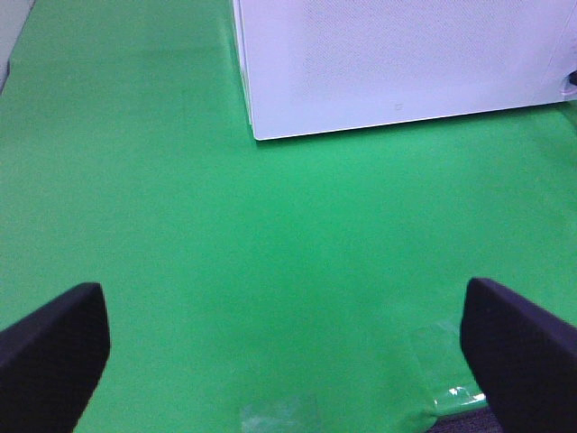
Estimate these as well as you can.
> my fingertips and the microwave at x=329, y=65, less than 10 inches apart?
no
